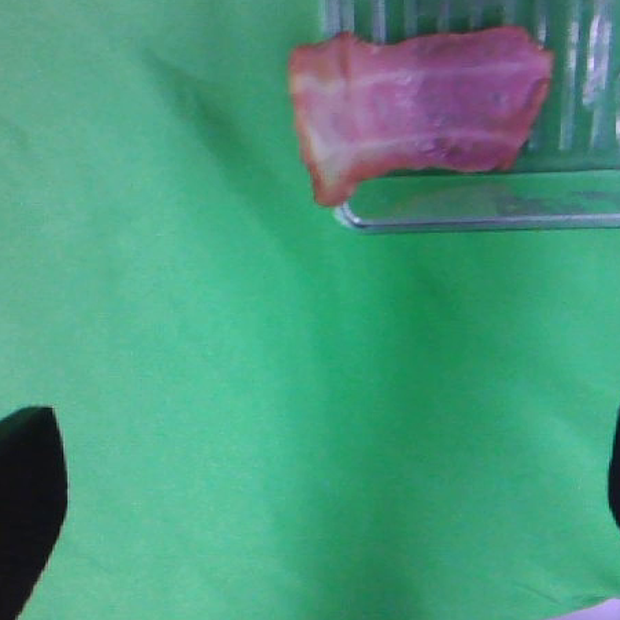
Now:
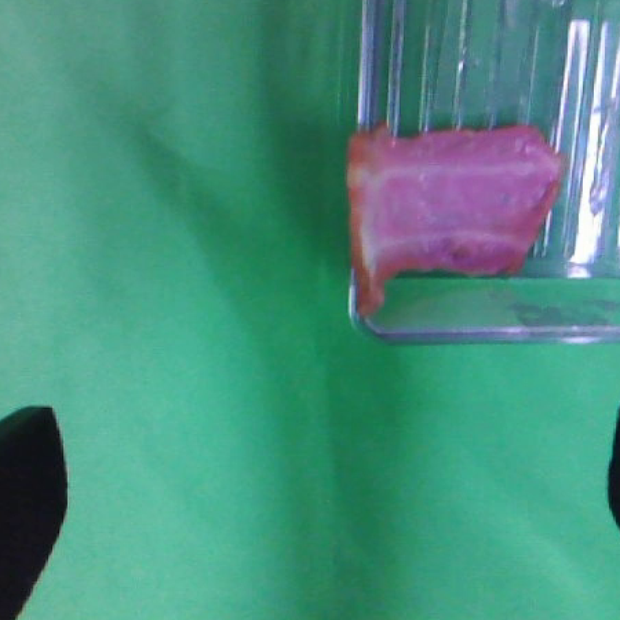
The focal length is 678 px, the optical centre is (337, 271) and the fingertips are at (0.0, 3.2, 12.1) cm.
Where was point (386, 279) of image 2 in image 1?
[371, 177]
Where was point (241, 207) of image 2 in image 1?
[245, 116]
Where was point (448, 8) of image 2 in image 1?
out of view
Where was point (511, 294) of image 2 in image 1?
[506, 187]
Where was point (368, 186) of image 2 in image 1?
[316, 92]
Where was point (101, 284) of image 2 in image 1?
[129, 188]
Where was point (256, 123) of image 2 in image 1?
[252, 39]
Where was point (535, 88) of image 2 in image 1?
out of view
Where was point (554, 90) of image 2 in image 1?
out of view
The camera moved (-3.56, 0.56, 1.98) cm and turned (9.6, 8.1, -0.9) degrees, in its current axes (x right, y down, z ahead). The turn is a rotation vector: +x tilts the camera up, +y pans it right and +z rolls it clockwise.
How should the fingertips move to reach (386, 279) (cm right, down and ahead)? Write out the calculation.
Match in image 1: (371, 177)
Lens distortion: small
Without the rotation = (371, 177) rotated by (-9.6, -8.1, 0.9) degrees = (275, 291)
Parallax in x = 275 - 386 = -111 px
Pixels from centre = 275 - 337 = -62 px
Depth = (focal length * move right - pixels from centre * move ahead) / parallax = (678 * (-3.56) - (-62) * 1.98) / (-111) = (-2413.68 - (-122.76)) / (-111) = -2290.92 / (-111) = 20.6 cm
Right of the camera = (x - centre x) * depth / focal length = (386 - 337) * 20.6 / 678 = 1.5 cm
Down from the camera = (y - centre y) * depth / focal length = (279 - 271) * 20.6 / 678 = 0.2 cm
Offset = (right, down, depth) - fingertips = (1.5, 0.2, 20.6) - (0.0, 3.2, 12.1) = (1.5, -3.0, 8.5) cm
Between the fingers? no
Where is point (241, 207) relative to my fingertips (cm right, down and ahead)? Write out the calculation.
Match in image 1: (245, 116)
Lens distortion: small
Without the rotation = (245, 116) rotated by (-9.6, -8.1, 0.9) degrees = (150, 227)
Parallax in x = 150 - 241 = -91 px
Pixels from centre = 150 - 337 = -187 px
Depth = (focal length * move right - pixels from centre * move ahead) / parallax = (678 * (-3.56) - (-187) * 1.98) / (-91) = (-2413.68 - (-370.26)) / (-91) = -2043.42 / (-91) = 22.5 cm
Right of the camera = (x - centre x) * depth / focal length = (241 - 337) * 22.5 / 678 = -3.2 cm
Down from the camera = (y - centre y) * depth / focal length = (207 - 271) * 22.5 / 678 = -2.1 cm
Offset = (right, down, depth) - fingertips = (-3.2, -2.1, 22.5) - (0.0, 3.2, 12.1) = (-3.2, -5.3, 10.4) cm
Between the fingers? no
